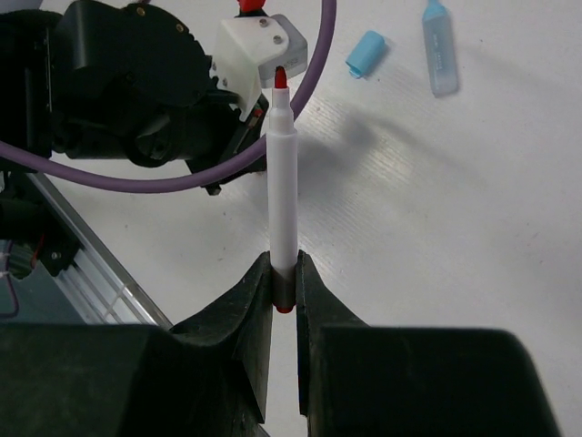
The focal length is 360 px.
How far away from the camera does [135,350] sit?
3.2 centimetres

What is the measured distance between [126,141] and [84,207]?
0.368 meters

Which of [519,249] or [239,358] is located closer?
[239,358]

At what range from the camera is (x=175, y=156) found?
26.6cm

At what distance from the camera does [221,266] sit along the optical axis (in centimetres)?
43.2

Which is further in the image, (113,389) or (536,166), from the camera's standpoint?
(536,166)

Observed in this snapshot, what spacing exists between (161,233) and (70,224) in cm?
17.0

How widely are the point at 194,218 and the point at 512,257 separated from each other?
0.352m

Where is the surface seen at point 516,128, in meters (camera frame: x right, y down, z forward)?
(0.199, -0.080, 0.322)

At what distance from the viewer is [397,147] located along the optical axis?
1.185 ft

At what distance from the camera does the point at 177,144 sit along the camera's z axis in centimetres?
25.6

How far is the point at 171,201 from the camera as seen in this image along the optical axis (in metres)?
0.468

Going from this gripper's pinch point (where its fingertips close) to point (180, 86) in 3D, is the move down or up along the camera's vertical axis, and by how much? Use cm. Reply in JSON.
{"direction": "up", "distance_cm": 9.0}

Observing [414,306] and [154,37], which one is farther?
[414,306]

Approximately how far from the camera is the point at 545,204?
31.0 centimetres

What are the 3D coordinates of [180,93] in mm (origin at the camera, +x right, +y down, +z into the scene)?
(-64, -68, 195)

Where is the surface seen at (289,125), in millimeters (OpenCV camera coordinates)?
(-2, -25, 98)

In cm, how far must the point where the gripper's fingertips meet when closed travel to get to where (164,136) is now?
14.5

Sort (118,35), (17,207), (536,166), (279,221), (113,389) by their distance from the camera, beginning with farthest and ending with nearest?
1. (17,207)
2. (536,166)
3. (118,35)
4. (279,221)
5. (113,389)

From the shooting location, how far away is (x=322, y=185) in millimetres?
390

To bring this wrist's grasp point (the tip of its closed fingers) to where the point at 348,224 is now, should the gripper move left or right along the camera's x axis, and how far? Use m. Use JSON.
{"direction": "right", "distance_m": 0.059}

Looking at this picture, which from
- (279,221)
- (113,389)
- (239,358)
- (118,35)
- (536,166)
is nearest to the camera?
(113,389)

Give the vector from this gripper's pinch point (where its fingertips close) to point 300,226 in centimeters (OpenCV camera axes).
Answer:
(0.9, -0.8, 24.7)

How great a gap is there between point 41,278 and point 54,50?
492mm

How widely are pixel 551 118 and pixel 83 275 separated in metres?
0.602

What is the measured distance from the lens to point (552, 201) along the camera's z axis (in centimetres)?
30.8
